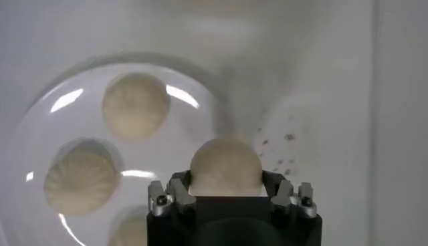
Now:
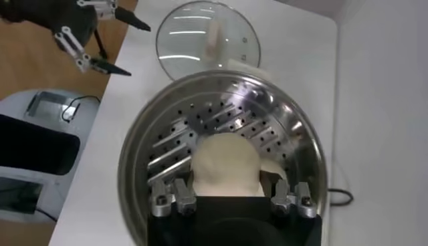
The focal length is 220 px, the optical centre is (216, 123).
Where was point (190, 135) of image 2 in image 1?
out of view
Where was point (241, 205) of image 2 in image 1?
on the gripper
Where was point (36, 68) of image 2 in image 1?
out of view
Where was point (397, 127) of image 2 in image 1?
out of view
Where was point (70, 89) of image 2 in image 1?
out of view
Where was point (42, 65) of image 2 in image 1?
out of view
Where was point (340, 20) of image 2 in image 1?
out of view
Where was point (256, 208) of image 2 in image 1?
on the gripper
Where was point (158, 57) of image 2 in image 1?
out of view
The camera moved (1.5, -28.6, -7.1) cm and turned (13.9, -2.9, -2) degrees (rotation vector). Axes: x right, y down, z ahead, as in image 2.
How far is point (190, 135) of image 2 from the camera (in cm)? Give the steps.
In image 1: out of view, so can't triangulate
Depth ≈ 38.5 cm
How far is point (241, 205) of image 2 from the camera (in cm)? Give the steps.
In image 1: it moves with the camera, so can't triangulate
Depth ≈ 15.2 cm
